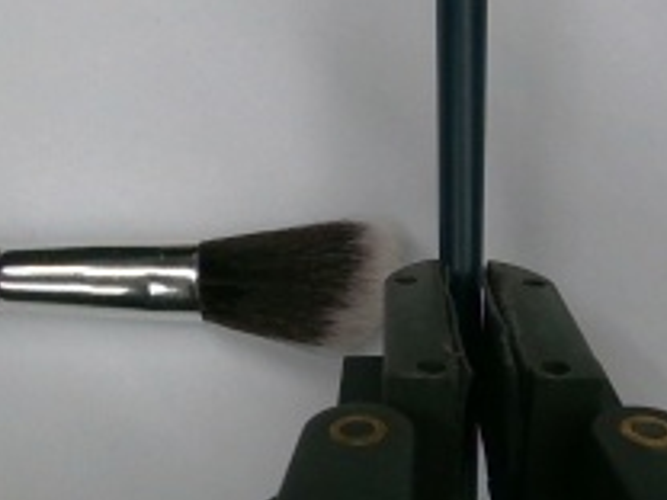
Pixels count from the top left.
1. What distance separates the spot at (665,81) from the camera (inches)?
5.6 inches
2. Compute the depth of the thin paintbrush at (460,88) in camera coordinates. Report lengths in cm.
9.0 centimetres
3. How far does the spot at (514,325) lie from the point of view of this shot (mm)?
84 millimetres
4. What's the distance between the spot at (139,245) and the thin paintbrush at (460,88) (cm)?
7.9 centimetres
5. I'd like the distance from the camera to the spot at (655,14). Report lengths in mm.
145 millimetres
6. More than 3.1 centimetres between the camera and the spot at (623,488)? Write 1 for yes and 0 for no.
1
